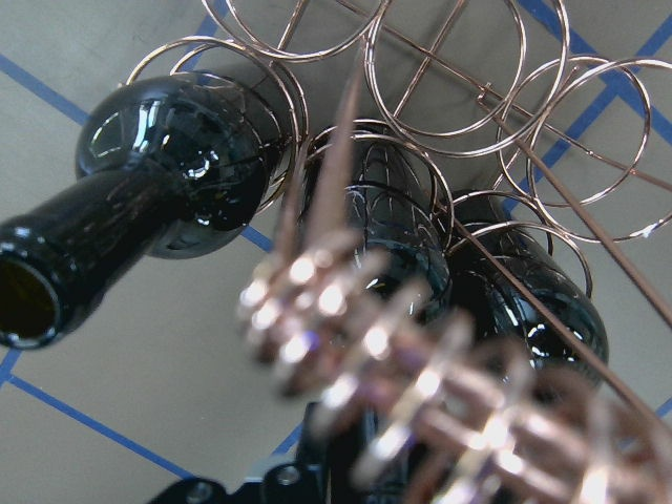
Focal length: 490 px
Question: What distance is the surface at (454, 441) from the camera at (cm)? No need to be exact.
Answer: I'd say 12 centimeters.

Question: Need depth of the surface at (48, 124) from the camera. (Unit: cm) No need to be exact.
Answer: Roughly 34 centimeters.

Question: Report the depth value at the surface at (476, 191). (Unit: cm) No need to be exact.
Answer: 34 centimeters from the camera.

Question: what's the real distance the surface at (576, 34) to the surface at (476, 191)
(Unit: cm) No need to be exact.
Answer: Around 12 centimeters, point to point.

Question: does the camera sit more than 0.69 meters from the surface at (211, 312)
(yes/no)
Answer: No

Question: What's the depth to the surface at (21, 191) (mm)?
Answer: Around 363 millimeters.

